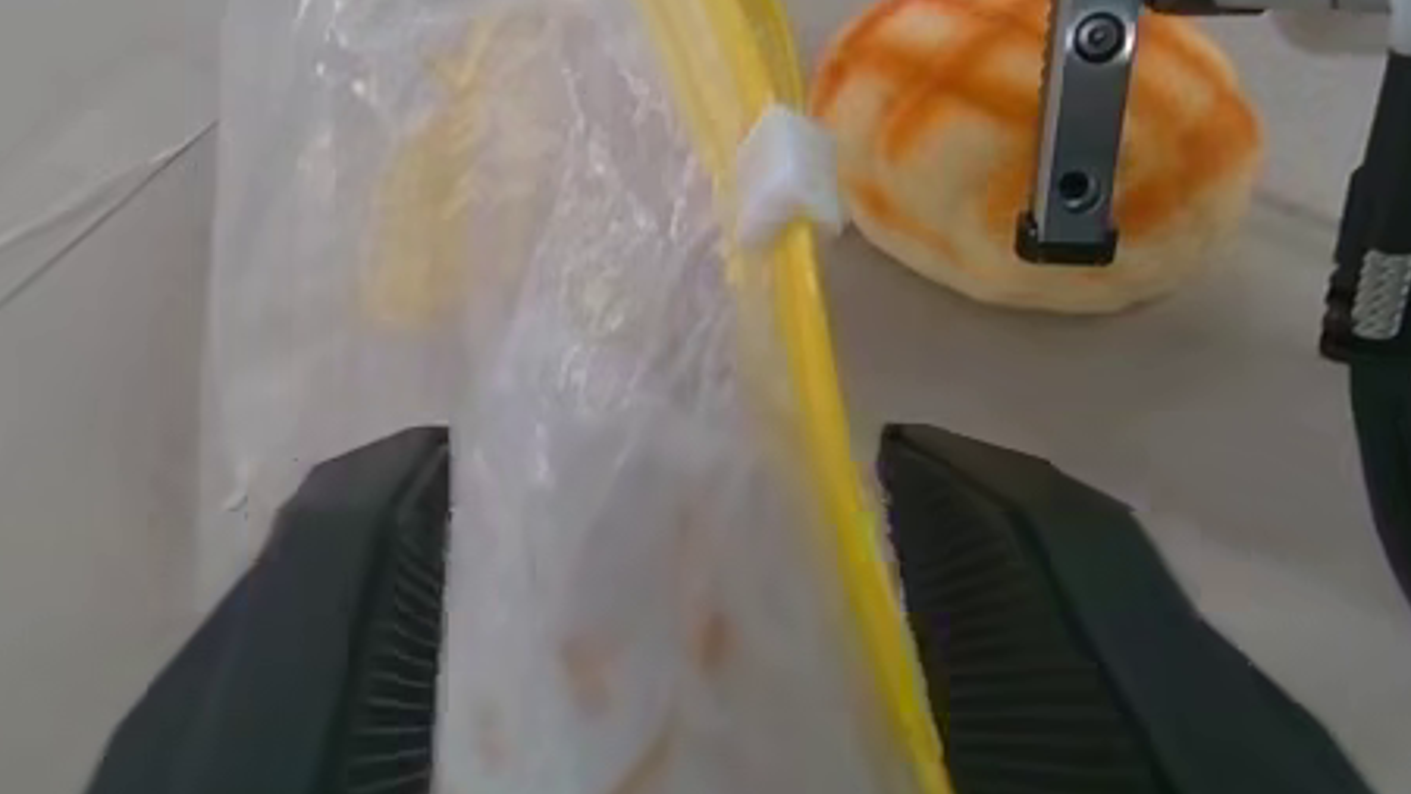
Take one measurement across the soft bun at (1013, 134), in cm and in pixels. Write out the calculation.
Real size ≈ 8.9 cm
Opposite edges: (824, 58), (1238, 224)
Size in the image = sqrt((1238 - 824)^2 + (224 - 58)^2) = 446 px
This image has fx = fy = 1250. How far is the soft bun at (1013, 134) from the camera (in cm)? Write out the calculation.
Distance from the camera = focal length * real size / size in the image = 1250 * 8.9 / 446 = 24.9 cm
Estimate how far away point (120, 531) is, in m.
0.223
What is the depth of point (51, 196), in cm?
27.9
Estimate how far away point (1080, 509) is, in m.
0.079
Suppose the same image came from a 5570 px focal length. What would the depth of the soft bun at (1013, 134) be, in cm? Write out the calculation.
Distance from the camera = focal length * real size / size in the image = 5570 * 8.9 / 446 = 111.2 cm
